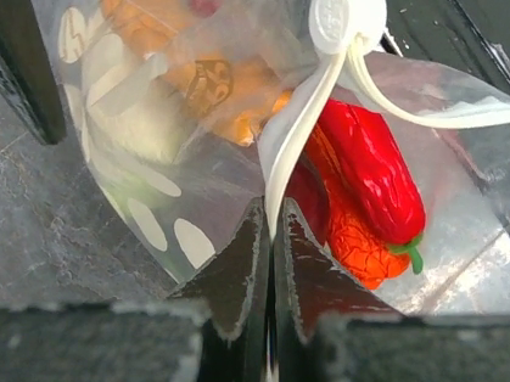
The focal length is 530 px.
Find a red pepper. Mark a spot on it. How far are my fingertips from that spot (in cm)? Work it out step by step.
Where the fingertips would meet: pixel (274, 210), depth ≈ 14.9 cm
Red pepper: pixel (374, 170), depth ≈ 21.1 cm
Forward = object depth − fingertip depth = 21.1 − 14.9 = 6.2 cm
Right of the fingertips ≈ 3.9 cm
Down from the fingertips ≈ -0.8 cm
Straight-line distance = √(forward² + right² + down²) = √(6.2² + 3.9² + (-0.8)²) = 7.4 cm
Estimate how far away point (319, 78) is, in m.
0.112
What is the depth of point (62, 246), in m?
0.359
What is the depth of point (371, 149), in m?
0.210
